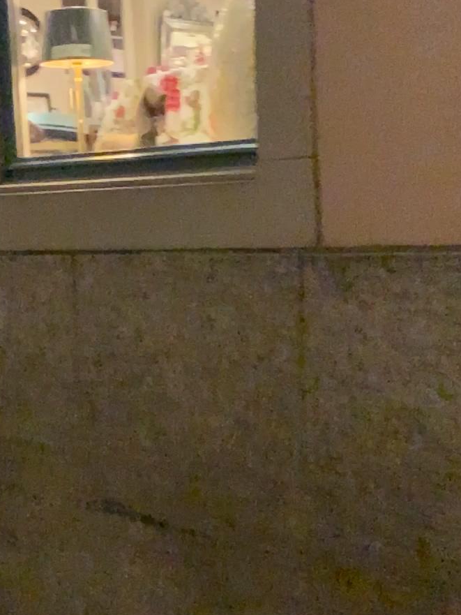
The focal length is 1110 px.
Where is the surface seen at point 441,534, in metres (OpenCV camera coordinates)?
(0.38, 0.41, 2.01)

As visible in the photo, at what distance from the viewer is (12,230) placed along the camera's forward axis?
2.63m

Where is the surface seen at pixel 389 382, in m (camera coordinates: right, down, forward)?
(0.29, 0.14, 2.05)

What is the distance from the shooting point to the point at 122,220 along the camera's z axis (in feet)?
7.99

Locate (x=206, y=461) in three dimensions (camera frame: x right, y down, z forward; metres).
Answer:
(-0.05, 0.32, 2.33)

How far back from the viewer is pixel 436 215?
200 centimetres

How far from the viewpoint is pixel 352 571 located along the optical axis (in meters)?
2.13

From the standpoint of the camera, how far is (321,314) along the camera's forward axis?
2.14 m

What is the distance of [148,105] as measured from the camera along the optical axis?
2.65 m

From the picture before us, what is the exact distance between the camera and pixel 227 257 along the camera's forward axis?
2275mm

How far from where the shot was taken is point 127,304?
2.44 meters

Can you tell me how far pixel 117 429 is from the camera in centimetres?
248
